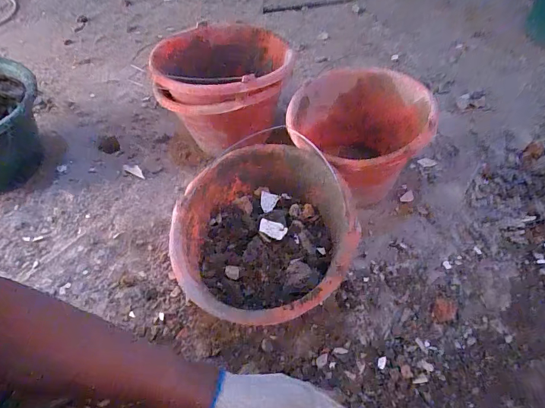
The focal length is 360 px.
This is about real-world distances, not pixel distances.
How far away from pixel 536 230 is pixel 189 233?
22.66 inches

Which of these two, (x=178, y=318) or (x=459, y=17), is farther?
(x=459, y=17)

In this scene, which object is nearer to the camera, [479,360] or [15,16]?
[479,360]

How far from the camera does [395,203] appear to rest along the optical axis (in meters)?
0.65

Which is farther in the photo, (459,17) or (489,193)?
(459,17)

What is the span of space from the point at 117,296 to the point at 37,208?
260 mm

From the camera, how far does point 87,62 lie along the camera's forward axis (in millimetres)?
925

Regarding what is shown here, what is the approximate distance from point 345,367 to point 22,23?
1.24m

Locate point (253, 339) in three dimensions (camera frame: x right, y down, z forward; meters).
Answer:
(-0.027, 0.194, 0.520)

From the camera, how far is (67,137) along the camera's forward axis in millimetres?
780

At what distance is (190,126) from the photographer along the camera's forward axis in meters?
0.66

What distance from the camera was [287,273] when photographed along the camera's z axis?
451 mm

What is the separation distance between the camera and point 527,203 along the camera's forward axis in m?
0.66

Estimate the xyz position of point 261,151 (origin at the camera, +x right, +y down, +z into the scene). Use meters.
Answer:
(-0.016, -0.076, 0.527)

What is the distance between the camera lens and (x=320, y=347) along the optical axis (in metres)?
0.51

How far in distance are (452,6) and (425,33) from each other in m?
0.15

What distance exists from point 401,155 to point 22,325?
1.599 feet

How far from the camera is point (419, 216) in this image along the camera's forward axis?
24.97 inches

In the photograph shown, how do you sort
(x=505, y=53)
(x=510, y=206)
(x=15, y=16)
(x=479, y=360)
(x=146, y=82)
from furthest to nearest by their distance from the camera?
1. (x=15, y=16)
2. (x=505, y=53)
3. (x=146, y=82)
4. (x=510, y=206)
5. (x=479, y=360)

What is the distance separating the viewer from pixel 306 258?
47.0cm

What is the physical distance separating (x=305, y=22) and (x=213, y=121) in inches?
22.38

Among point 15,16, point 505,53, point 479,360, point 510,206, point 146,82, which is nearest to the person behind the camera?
point 479,360

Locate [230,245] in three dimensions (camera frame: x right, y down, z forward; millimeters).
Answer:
(-57, 56, 493)
